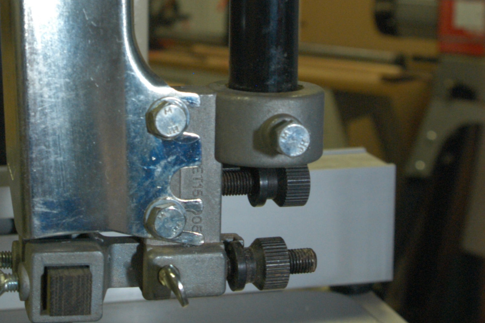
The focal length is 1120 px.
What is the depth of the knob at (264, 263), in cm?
37.0
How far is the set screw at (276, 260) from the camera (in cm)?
37.0
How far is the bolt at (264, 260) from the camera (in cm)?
37.0
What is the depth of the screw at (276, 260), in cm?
37.0
